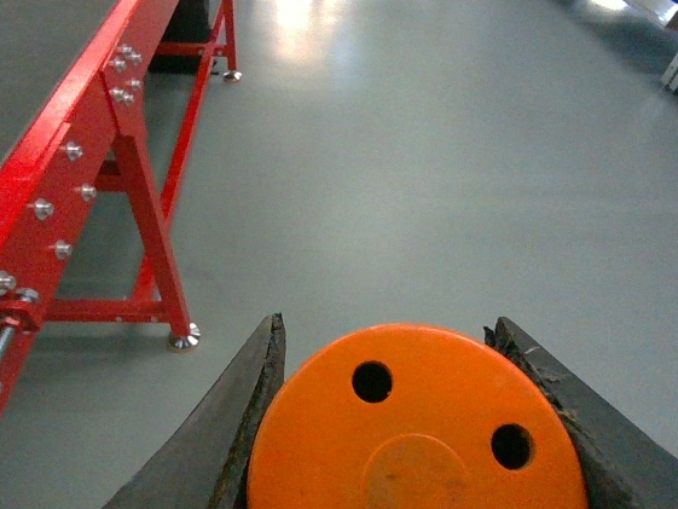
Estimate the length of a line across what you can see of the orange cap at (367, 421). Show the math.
Real span ~ 4.2 cm
Edge pixels: (262, 421), (561, 421)
Span in pixels = 561 - 262 = 299 px
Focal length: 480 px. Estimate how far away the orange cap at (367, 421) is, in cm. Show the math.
Distance from the camera = focal length * real span / span in pixels = 480 * 4.2 / 299 = 6.7 cm
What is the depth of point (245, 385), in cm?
7.6
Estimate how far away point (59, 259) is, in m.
0.47
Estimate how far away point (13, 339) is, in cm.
38.2
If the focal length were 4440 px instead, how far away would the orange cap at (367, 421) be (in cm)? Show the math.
Distance from the camera = focal length * real span / span in pixels = 4440 * 4.2 / 299 = 62.4 cm
